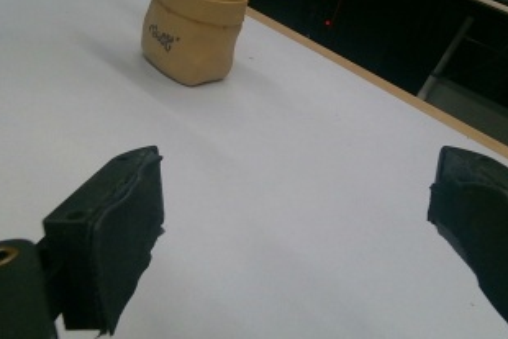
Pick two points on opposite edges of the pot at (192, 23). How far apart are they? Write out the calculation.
True size ≈ 8.2 cm
Edge pixels: (147, 12), (243, 22)
Size in the image = √((243 - 147)² + (22 - 12)²) = 97 px
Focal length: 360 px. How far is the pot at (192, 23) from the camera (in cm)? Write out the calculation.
Distance from the camera = focal length · true size / size in the image = 360 · 8.2 / 97 = 30.4 cm
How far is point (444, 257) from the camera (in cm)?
22.9
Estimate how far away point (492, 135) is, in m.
1.576
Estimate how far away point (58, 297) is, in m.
0.063
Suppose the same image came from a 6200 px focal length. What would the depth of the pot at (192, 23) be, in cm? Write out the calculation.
Distance from the camera = focal length · true size / size in the image = 6200 · 8.2 / 97 = 524.1 cm
